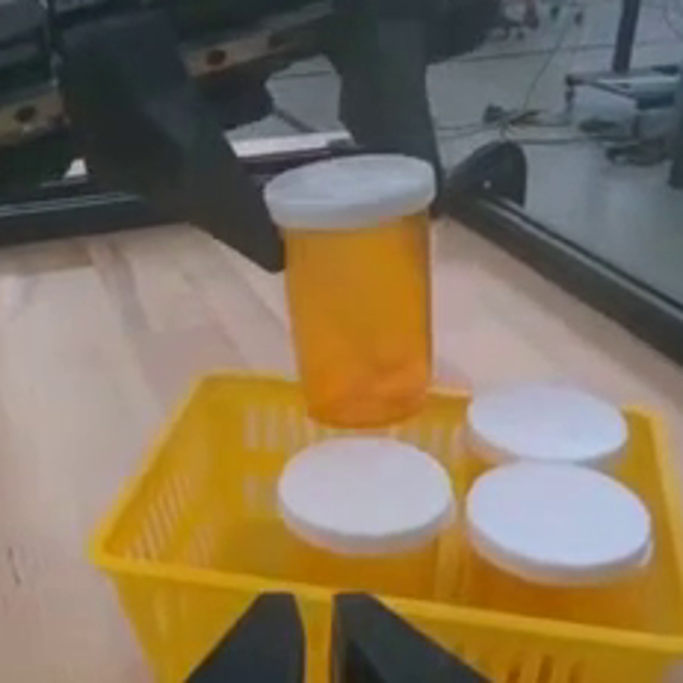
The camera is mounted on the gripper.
Q1. Suppose the pill bottle at (350, 202) is dragged straight away from the round white cap at (554, 518). Which way does it move in the camera's view, left or right?
A1. left

Q2. If the photo were rotated 180 degrees, would the pill bottle at (350, 202) be to the left or right of the round white cap at (554, 518)?
A2. right

